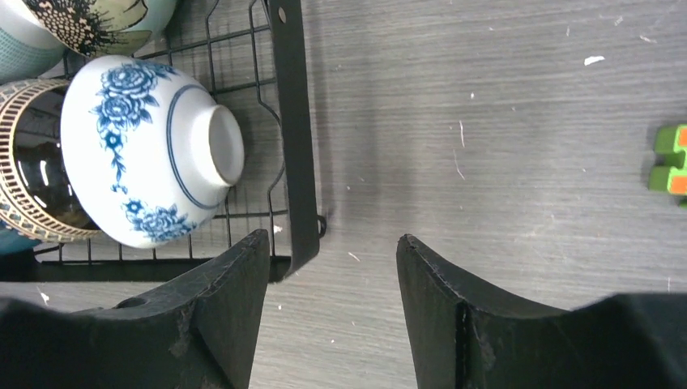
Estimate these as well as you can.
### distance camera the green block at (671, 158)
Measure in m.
0.197

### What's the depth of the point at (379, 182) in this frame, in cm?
25.0

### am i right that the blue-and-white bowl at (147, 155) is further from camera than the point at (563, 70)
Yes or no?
no

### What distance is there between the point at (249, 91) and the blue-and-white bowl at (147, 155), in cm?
11.7

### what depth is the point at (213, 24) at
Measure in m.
0.273

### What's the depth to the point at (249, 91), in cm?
27.0

